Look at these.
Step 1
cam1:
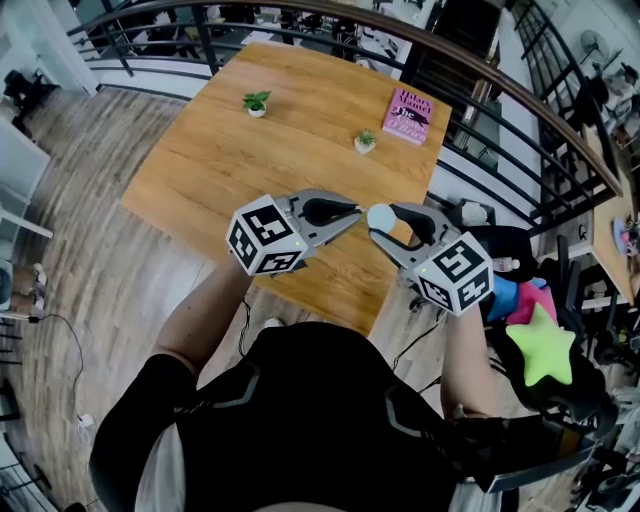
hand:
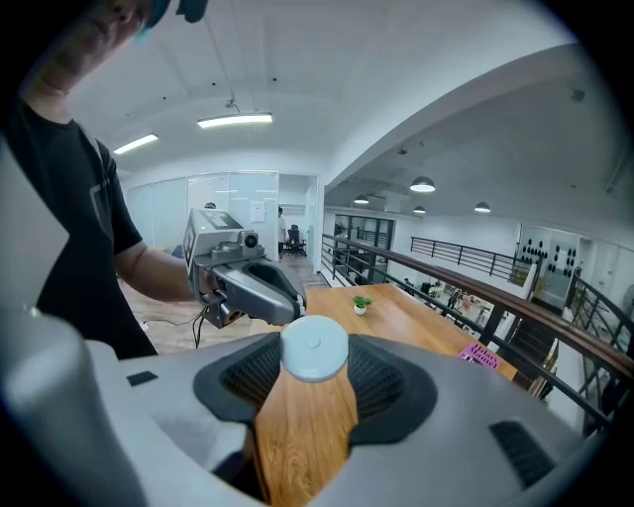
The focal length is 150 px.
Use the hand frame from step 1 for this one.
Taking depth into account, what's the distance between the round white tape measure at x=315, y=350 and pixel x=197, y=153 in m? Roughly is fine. 4.5 m
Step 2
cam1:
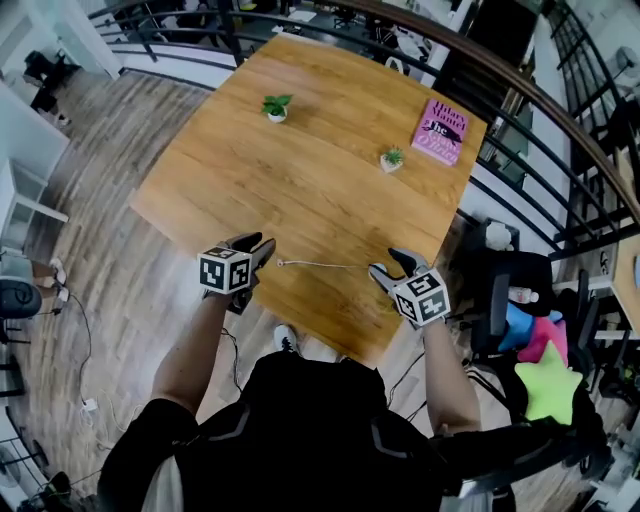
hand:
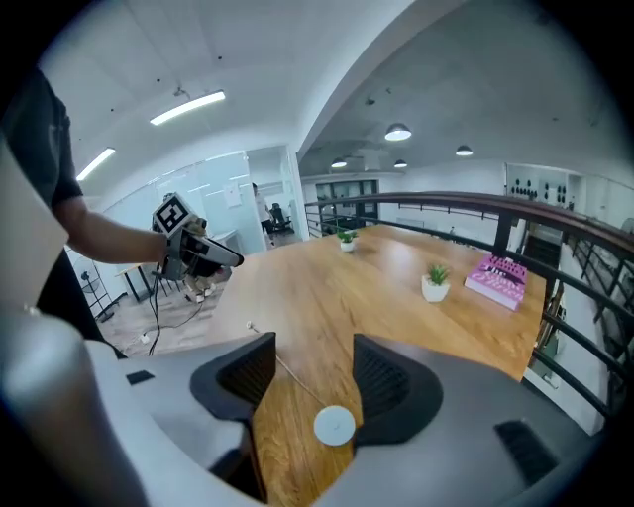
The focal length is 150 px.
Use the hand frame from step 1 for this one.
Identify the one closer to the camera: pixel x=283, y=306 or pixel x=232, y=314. Pixel x=283, y=306
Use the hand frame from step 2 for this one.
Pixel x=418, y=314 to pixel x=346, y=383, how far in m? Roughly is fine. 0.2 m
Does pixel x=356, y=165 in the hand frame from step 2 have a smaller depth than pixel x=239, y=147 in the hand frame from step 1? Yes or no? No
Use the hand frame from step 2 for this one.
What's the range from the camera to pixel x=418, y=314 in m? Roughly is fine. 0.3 m
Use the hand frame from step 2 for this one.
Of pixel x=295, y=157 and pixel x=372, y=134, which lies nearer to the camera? Pixel x=295, y=157
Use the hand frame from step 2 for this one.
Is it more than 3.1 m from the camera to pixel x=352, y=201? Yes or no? No
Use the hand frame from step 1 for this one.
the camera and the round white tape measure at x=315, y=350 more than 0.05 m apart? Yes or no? Yes
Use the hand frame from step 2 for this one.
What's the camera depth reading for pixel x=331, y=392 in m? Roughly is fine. 0.2 m
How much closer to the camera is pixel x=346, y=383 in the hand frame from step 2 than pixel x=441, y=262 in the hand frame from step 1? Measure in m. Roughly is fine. 5.4 m
